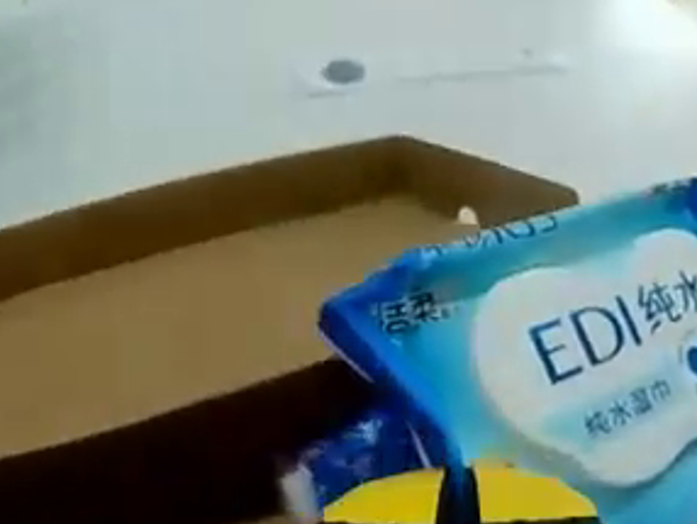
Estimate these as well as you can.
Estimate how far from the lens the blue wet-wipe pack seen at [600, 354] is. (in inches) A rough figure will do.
That's 5 in.
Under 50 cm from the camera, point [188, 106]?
yes
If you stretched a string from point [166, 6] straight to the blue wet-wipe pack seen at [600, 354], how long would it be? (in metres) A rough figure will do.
Straight line: 0.61 m.
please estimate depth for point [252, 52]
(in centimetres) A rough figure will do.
Maybe 48 cm.
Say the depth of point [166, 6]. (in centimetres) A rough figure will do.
Depth: 55 cm.
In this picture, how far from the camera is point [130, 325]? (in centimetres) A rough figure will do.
It's 24 cm away.
